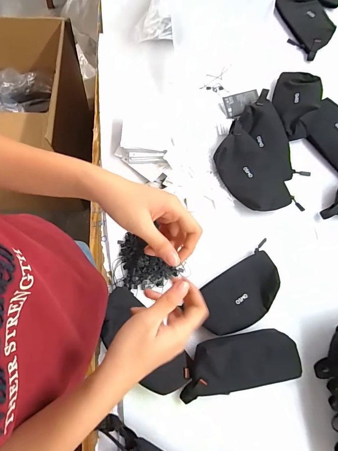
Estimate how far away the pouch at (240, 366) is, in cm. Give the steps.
Edges: (180, 393), (301, 365)
Physical size ≈ 20.2 cm
Apparent size = √((301 - 180)² + (393 - 365)²) = 124 px
Focal length ≈ 280 px
Distance = focal length × physical size / apparent size = 280 × 20.2 / 124 = 45.6 cm
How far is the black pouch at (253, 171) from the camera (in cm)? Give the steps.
Edges: (229, 132), (302, 211)
Physical size ≈ 22.6 cm
Apparent size = √((302 - 229)² + (211 - 132)²) = 108 px
Distance = focal length × physical size / apparent size = 280 × 22.6 / 108 = 58.6 cm
